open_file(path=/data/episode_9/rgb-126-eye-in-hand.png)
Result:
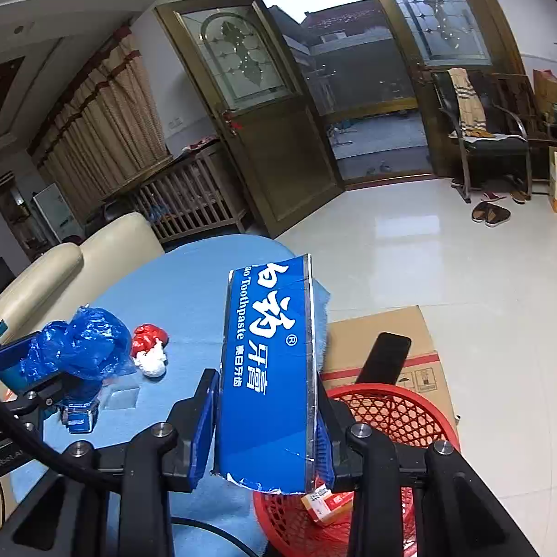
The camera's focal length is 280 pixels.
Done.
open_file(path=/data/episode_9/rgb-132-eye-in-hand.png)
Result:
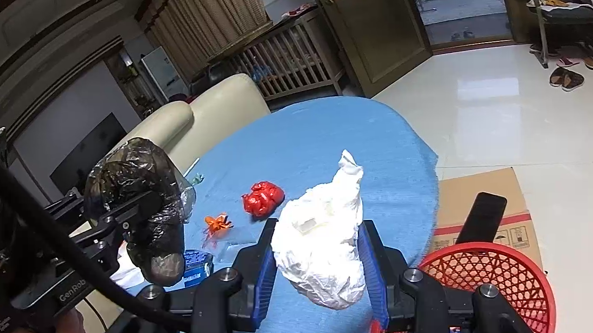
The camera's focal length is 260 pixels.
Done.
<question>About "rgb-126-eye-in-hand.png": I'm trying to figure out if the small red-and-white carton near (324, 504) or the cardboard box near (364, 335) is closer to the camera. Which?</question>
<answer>the small red-and-white carton</answer>
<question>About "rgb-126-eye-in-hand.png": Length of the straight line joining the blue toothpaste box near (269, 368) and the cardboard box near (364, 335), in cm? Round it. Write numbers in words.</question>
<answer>fifty-one centimetres</answer>
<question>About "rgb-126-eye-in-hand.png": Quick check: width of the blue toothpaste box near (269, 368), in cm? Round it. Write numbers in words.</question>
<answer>four centimetres</answer>
